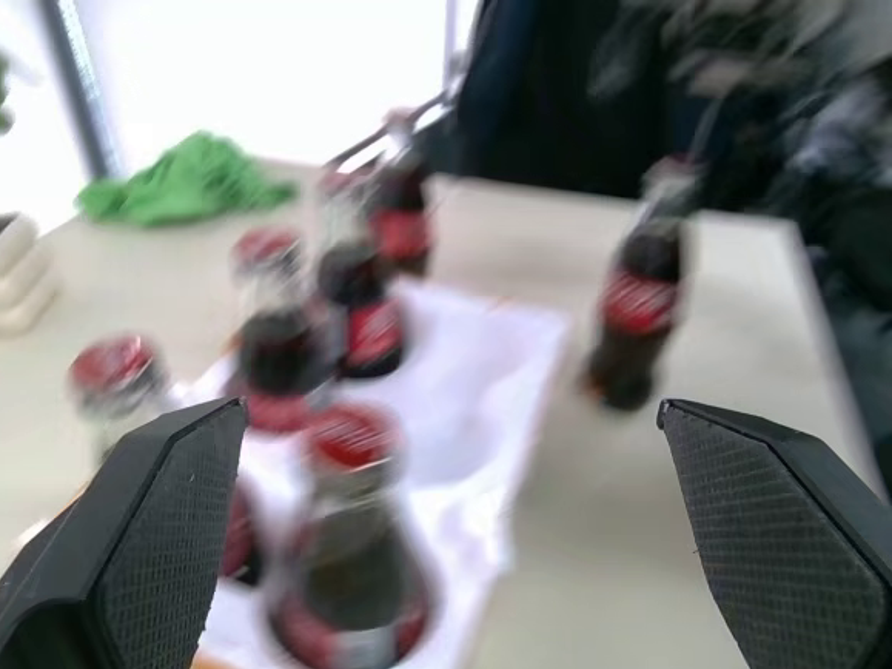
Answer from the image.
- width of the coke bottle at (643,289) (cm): 4.6
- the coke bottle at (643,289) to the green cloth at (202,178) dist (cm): 53.7
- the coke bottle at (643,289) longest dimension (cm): 16.0
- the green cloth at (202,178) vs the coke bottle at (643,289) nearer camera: coke bottle
